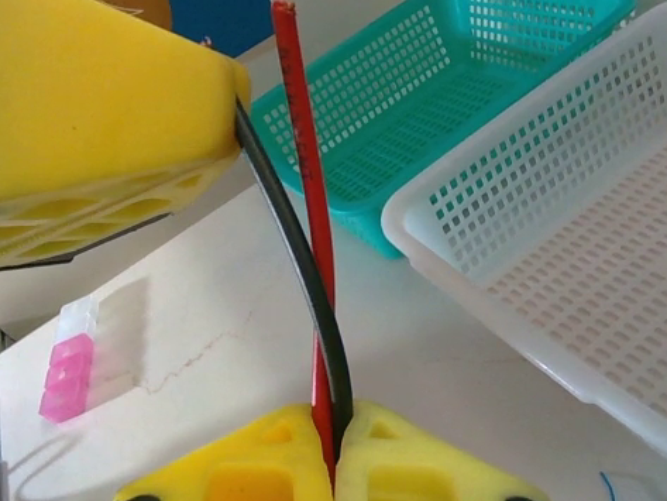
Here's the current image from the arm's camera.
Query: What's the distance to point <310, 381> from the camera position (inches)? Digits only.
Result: 17.9
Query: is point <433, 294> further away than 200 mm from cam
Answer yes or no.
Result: yes
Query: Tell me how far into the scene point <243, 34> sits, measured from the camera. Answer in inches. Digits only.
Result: 25.7
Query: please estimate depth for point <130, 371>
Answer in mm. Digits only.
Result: 535
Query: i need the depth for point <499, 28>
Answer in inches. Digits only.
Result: 25.1
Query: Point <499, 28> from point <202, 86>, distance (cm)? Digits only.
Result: 64.3
